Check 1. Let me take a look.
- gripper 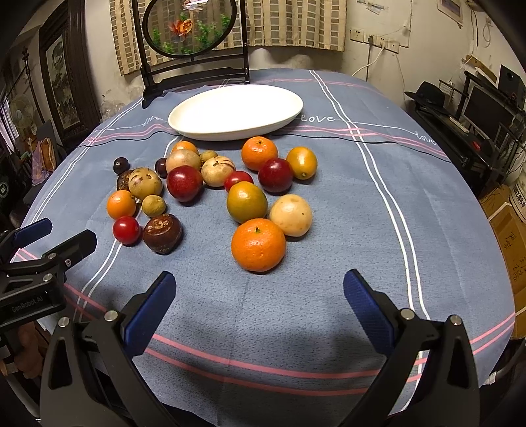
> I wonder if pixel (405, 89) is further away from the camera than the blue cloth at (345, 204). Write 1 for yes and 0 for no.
1
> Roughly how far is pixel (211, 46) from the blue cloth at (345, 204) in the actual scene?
0.599 metres
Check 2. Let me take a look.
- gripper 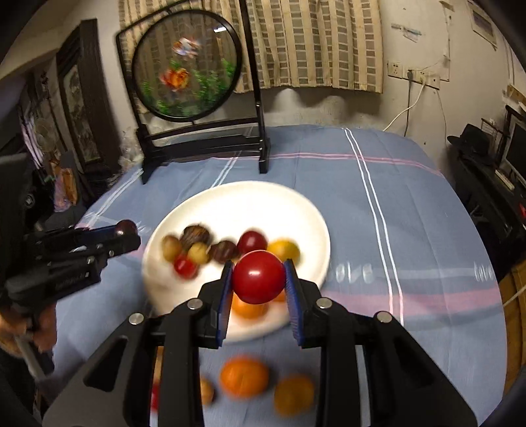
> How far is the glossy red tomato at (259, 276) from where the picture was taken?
0.101 metres
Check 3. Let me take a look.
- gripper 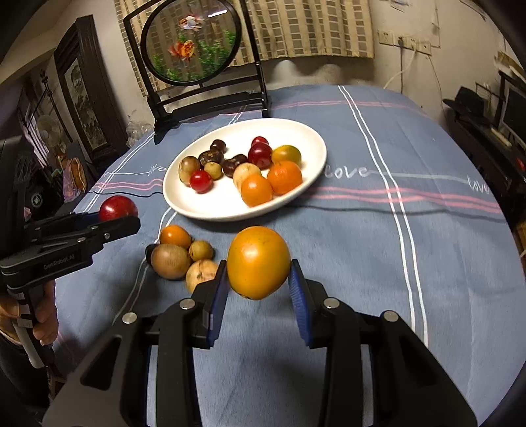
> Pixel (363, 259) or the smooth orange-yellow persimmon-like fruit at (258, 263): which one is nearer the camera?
the smooth orange-yellow persimmon-like fruit at (258, 263)
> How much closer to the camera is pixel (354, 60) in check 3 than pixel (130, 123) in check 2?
0.451 metres
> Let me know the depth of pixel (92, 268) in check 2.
0.097 metres
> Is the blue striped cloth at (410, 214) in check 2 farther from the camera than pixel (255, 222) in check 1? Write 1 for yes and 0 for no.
1
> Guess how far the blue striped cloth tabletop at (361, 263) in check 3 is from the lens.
0.175 metres
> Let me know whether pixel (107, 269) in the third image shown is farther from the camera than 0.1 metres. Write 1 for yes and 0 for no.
1
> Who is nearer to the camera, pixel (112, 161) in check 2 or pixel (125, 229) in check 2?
pixel (125, 229) in check 2
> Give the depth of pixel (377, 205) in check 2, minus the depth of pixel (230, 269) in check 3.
0.188 metres
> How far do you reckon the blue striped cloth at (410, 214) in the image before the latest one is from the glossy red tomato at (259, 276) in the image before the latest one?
0.299 metres
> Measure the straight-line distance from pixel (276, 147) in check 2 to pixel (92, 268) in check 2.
0.483 metres
